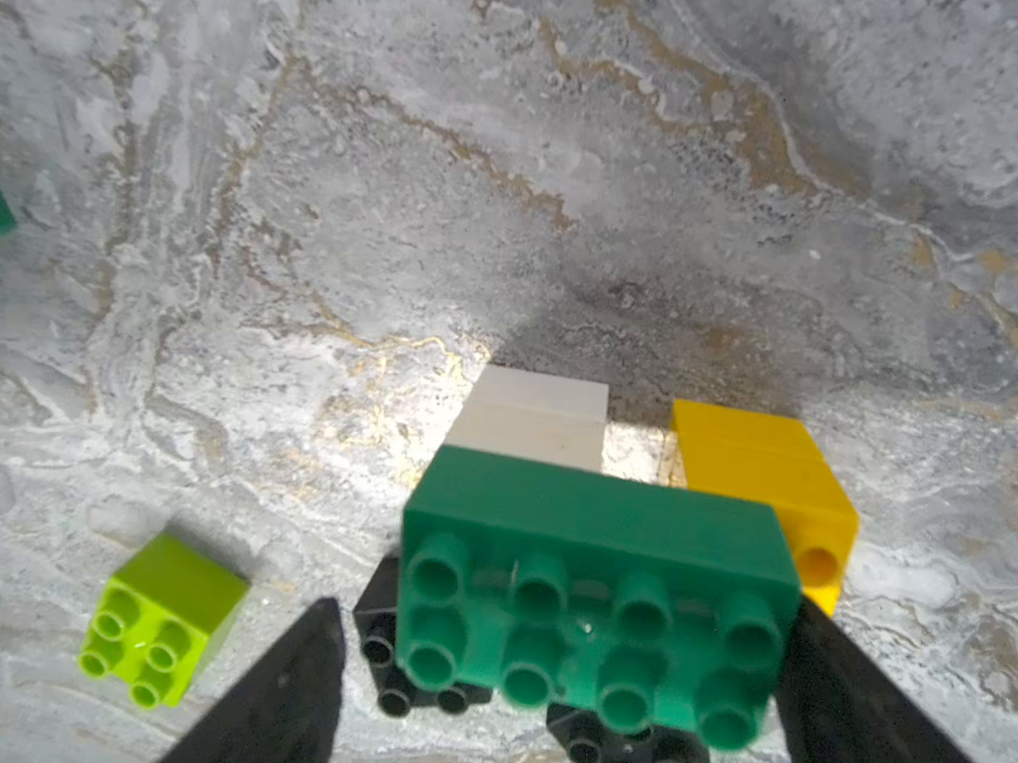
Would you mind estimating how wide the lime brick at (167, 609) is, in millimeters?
About 34 millimeters across.
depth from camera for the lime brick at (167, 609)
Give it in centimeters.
About 15.3 centimeters.
